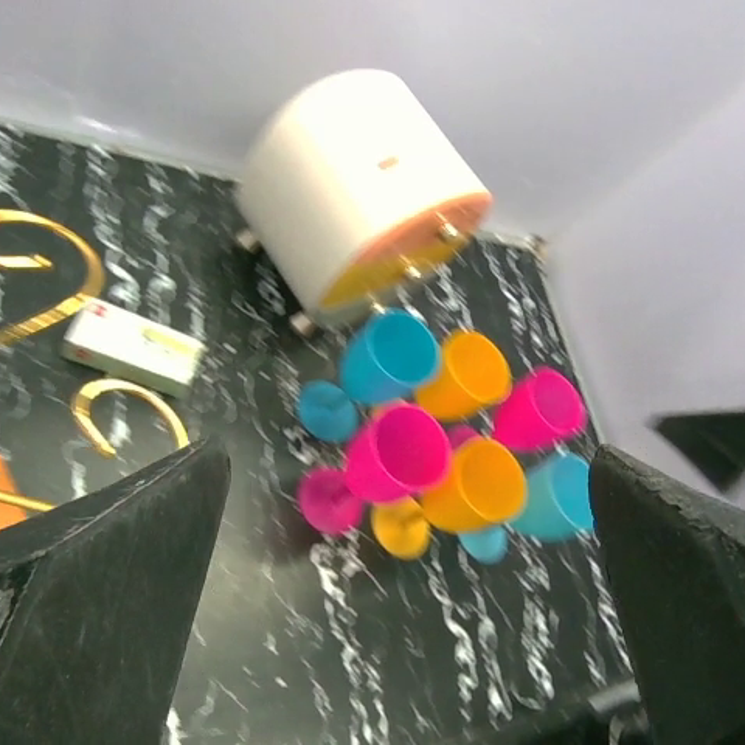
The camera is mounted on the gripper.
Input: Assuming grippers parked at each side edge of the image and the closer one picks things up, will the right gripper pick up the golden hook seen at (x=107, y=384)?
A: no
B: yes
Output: A
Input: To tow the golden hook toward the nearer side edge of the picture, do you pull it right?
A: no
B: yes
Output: A
